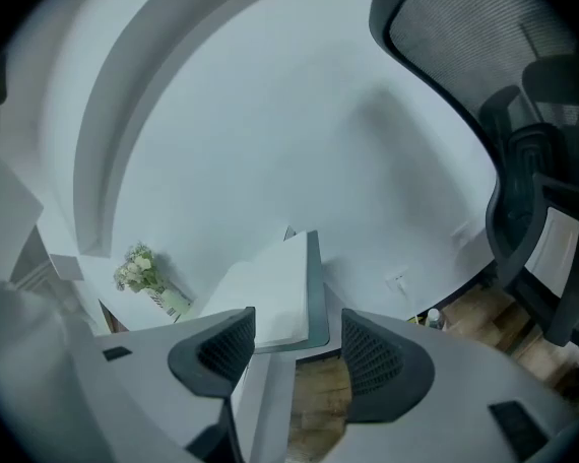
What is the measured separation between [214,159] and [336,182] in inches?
12.69

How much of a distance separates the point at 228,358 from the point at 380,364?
8.5 centimetres

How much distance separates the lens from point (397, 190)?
13.47 inches

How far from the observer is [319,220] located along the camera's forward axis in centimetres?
40.3

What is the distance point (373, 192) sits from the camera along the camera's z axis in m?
0.354

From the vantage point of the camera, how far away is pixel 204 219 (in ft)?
1.452

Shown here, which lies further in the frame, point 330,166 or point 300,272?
point 330,166

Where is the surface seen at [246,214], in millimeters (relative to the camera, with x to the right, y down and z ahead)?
(-121, -47, 420)

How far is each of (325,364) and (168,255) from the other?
0.988 metres

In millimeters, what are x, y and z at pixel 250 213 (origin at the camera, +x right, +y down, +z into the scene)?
(-109, -49, 418)

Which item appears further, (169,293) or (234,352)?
(169,293)

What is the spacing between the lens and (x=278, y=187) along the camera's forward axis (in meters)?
0.380

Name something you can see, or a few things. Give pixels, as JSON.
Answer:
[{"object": "notebook", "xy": [270, 288]}]

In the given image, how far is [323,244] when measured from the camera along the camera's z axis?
42.9 cm

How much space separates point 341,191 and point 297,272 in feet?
0.857

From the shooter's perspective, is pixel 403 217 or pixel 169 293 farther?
pixel 169 293

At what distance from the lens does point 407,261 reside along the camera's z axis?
421mm

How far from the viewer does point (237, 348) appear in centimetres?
8.1
